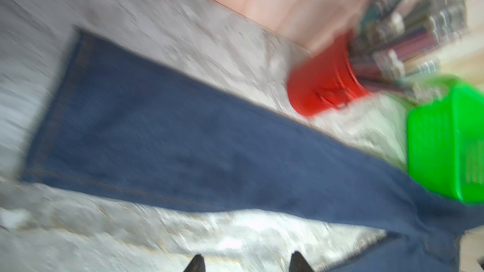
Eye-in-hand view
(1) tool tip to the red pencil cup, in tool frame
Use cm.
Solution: right: 10.9 centimeters, up: 6.0 centimeters and forward: 20.4 centimeters
